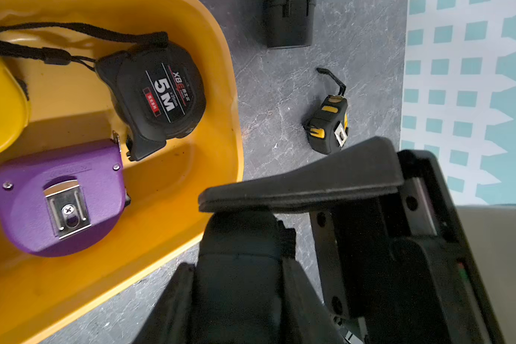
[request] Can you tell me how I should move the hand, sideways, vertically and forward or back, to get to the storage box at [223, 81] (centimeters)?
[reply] left: 0.7; up: 3.9; forward: 12.1
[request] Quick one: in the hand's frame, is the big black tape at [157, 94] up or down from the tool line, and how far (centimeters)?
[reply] up: 3.4
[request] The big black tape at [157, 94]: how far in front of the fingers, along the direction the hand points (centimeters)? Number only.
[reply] 10.7
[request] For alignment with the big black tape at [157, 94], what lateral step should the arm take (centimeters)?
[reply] left: 5.3
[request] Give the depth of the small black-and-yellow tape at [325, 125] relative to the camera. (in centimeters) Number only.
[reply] 32.4
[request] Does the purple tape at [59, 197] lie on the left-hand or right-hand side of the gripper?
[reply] left
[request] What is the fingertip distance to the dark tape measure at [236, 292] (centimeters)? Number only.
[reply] 2.4
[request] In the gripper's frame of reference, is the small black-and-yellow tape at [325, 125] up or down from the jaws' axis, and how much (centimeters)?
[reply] down: 4.5
